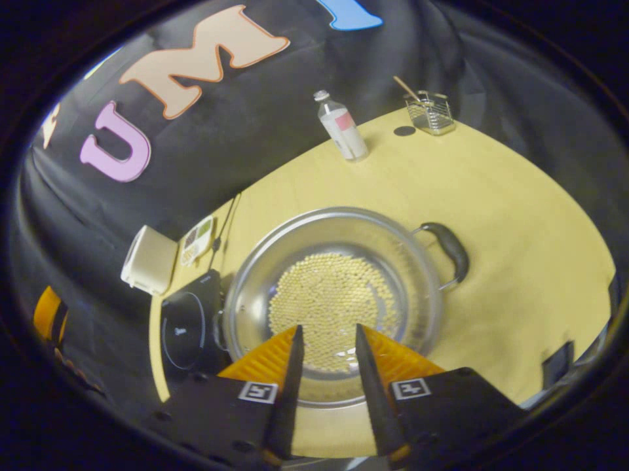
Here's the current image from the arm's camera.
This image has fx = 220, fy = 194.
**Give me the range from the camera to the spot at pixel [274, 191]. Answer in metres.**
Maybe 0.530 m.

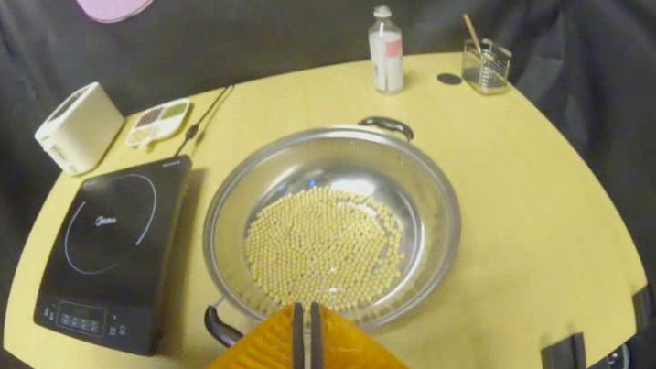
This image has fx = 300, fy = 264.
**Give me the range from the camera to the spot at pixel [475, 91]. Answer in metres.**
Maybe 0.529 m.

